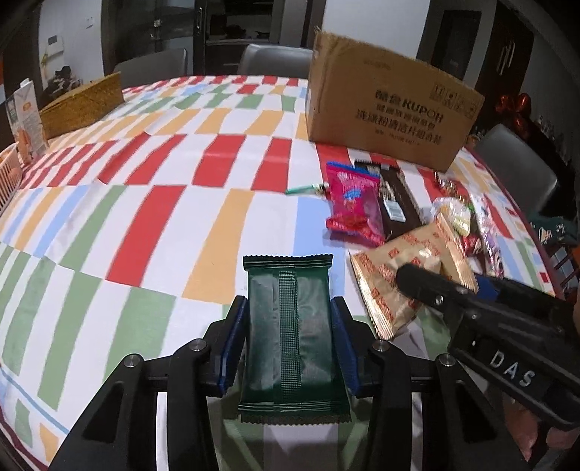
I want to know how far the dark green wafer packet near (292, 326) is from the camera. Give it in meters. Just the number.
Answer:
0.11
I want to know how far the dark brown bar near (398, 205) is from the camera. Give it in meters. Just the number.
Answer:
0.20
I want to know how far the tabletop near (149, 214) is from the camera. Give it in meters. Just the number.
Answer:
0.18
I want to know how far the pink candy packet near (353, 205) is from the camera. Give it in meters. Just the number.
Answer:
0.17
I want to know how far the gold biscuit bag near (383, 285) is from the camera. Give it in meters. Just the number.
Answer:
0.14
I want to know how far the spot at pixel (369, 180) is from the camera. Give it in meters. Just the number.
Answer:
0.20
